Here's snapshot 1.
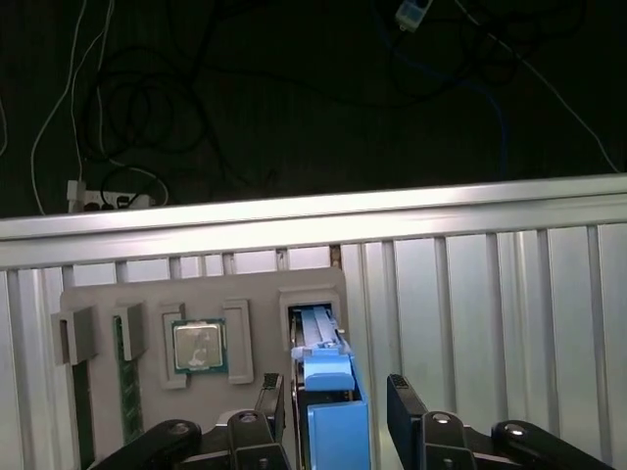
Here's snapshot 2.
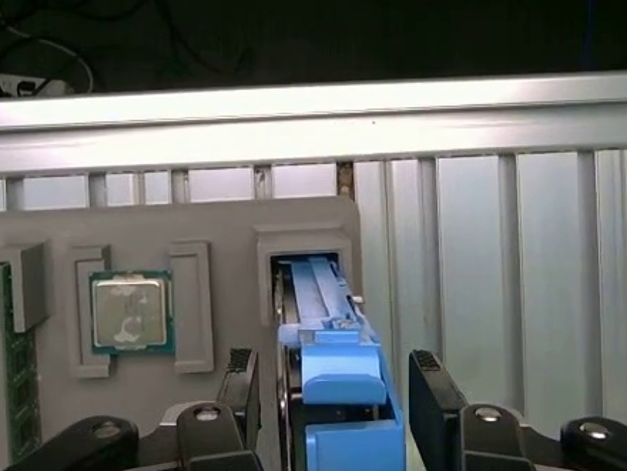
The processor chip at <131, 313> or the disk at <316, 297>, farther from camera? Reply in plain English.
Seen from the camera, of the processor chip at <131, 313> and the disk at <316, 297> the further one is the processor chip.
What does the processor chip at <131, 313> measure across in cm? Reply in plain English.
Width-wise, the processor chip at <131, 313> comes in at 3.6cm.
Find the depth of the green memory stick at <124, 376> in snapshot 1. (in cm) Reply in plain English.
The camera sees the green memory stick at <124, 376> in snapshot 1 at a depth of 25.8cm.
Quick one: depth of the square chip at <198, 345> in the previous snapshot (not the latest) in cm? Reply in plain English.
From where the picture was taken, the square chip at <198, 345> in the previous snapshot (not the latest) is about 26.8cm away.
